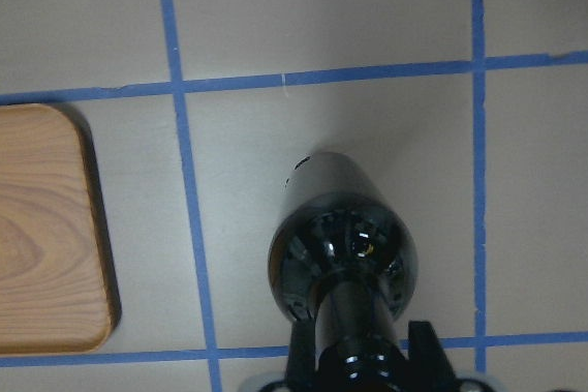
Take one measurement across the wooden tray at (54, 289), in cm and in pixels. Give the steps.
Real span ≈ 22.4 cm
Edges: (54, 109), (54, 352)
Span in the image = 352 - 109 = 243 px
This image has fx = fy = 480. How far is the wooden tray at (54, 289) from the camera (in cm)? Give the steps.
Distance from the camera = focal length · real span / span in the image = 480 · 22.4 / 243 = 44.2 cm
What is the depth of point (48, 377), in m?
0.448
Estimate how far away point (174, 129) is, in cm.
39.7
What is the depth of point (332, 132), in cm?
39.2
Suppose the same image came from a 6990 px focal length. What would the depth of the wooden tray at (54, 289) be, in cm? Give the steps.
Distance from the camera = focal length · real span / span in the image = 6990 · 22.4 / 243 = 644.3 cm
